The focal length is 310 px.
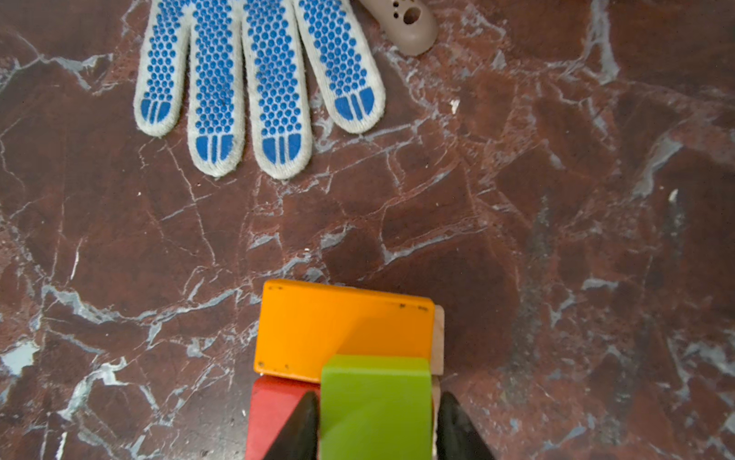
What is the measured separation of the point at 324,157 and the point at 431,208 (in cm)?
5.7

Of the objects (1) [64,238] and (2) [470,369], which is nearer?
(2) [470,369]

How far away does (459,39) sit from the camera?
0.495ft

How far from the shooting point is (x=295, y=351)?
0.339 ft

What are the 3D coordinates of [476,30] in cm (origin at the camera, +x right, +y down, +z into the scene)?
(5.4, -9.2, 15.0)

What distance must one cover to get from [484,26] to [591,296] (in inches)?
5.03

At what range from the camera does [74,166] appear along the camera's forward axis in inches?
6.76

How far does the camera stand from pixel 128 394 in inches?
6.15

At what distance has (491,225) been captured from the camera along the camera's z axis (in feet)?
0.465

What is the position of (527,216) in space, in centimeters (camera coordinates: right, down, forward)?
(7.3, -0.6, 14.0)

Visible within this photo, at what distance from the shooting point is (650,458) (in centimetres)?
12.5

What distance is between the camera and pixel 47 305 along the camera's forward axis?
16.6cm

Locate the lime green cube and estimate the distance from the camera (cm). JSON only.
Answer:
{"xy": [377, 427], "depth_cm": 8.4}

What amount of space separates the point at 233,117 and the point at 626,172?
0.187 m

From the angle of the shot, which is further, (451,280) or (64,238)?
(64,238)

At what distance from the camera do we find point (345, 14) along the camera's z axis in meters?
0.151

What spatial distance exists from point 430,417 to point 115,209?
18.0 centimetres

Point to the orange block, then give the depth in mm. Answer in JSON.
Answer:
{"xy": [345, 328], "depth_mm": 102}

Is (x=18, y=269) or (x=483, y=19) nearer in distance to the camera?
(x=483, y=19)
